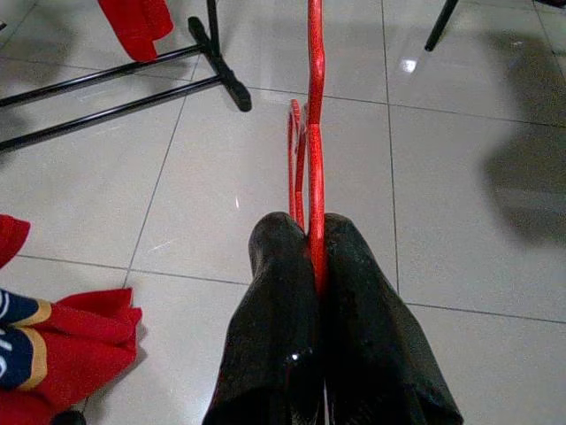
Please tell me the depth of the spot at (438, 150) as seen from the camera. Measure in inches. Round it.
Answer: 33 in or so.
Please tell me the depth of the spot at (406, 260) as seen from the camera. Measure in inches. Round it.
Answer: 28 in or so.
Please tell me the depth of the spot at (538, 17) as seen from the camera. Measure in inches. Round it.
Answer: 43 in or so.
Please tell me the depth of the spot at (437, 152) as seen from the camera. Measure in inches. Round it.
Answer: 33 in or so.
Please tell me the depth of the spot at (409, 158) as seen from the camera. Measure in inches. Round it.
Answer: 33 in or so.
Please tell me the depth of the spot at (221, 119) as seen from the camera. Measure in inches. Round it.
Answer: 34 in or so.
